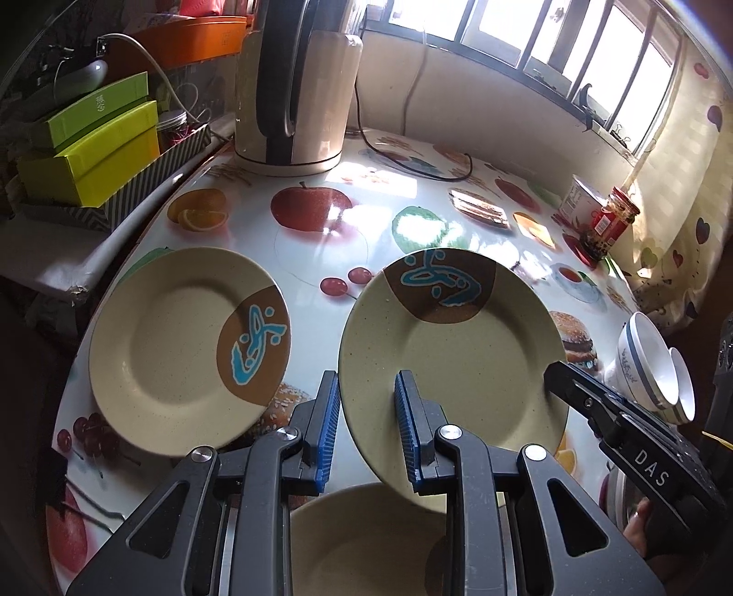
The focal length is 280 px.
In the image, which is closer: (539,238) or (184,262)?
(184,262)

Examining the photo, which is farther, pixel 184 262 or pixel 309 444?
pixel 184 262

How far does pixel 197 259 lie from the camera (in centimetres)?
18.2

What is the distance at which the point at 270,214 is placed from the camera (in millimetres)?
249

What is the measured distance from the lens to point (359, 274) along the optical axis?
8.95 inches

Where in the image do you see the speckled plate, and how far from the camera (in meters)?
(451, 362), 0.142 meters

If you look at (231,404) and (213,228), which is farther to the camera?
(213,228)

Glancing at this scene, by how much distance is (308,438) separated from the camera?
7.7 cm

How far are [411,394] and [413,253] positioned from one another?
0.261 ft

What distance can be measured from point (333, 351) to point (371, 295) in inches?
2.49

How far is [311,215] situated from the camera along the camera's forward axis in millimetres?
258

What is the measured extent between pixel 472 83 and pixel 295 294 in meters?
0.530

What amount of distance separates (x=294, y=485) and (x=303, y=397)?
3.90 inches

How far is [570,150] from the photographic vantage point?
0.444 meters

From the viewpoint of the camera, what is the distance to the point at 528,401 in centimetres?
13.9

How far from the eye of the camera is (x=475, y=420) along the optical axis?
130mm

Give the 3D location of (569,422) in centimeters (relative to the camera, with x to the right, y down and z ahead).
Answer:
(18.0, 10.1, 18.4)

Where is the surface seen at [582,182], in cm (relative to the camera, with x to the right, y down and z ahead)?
(43.2, -24.7, 39.0)
